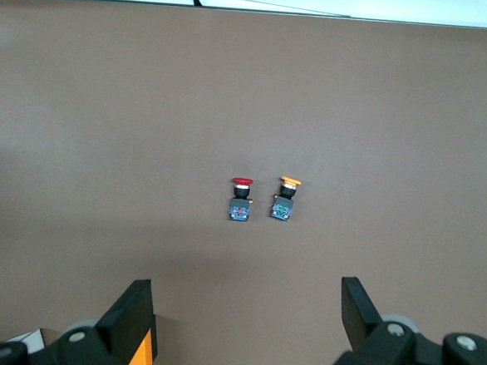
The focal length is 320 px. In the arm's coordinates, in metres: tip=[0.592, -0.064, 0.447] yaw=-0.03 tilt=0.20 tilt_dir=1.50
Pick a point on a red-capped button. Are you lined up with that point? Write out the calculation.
Red-capped button: at (241, 181)
Going straight down, the gripper lands at: (258, 217)
Offset right in the picture: about -0.031 m
Offset up in the picture: about 0.067 m
Picture right, in the arm's axes = (cos(yaw), sin(yaw)) = (cos(-0.03), sin(-0.03)) = (1.000, -0.030)
Picture up, in the arm's axes = (-sin(yaw), cos(yaw)) = (0.030, 1.000)
Move = offset right * picture right + offset up * picture up = -0.031 * (1.000, -0.030) + 0.067 * (0.030, 1.000) = (-0.029, 0.068) m
Goal = tip + move = (0.592, -0.064) + (-0.029, 0.068) = (0.563, 0.004) m
Length of the move = sqrt((-0.029)^2 + 0.068^2) = 0.074 m
Lined up (within 0.02 m)? 0.074 >= 0.02, so no
